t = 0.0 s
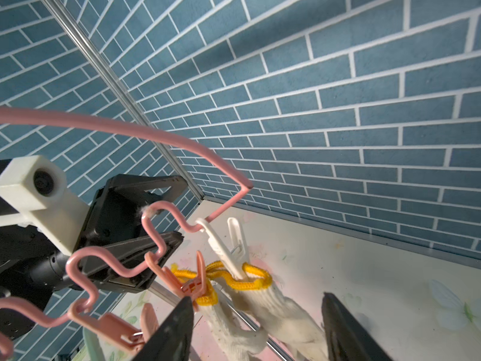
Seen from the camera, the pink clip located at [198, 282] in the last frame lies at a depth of 0.178 m.
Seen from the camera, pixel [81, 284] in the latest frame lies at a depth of 0.174 m.
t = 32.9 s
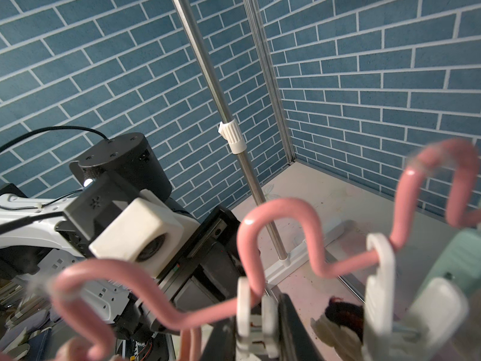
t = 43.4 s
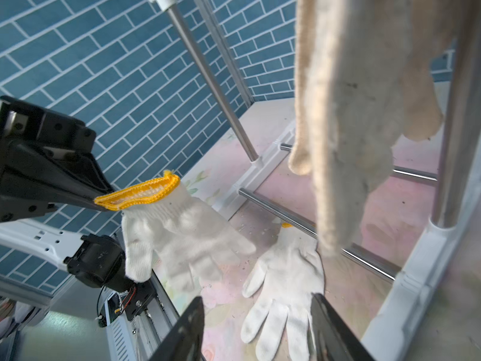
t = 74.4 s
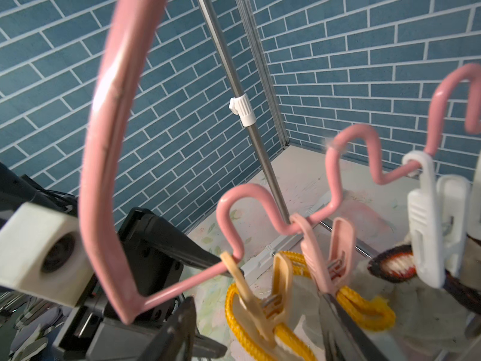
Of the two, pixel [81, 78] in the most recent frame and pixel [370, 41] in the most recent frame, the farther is pixel [81, 78] in the most recent frame.
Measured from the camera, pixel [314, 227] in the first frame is 0.602 m away.
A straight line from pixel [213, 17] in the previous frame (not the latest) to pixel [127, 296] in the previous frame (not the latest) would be 0.903 m long.
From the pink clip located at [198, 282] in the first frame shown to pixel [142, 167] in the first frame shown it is 0.775 m.
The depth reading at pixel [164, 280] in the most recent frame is 0.161 m.
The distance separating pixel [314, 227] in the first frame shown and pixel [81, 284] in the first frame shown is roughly 0.562 m.
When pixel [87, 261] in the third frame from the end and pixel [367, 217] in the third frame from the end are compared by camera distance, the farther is pixel [367, 217] in the third frame from the end.
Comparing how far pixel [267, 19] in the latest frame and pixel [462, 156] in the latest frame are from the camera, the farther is pixel [267, 19] in the latest frame.
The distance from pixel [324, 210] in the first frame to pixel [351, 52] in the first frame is 0.387 m.
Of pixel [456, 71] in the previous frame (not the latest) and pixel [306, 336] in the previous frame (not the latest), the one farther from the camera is pixel [306, 336] in the previous frame (not the latest).
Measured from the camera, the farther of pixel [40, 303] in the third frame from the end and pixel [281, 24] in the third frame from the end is pixel [40, 303] in the third frame from the end.
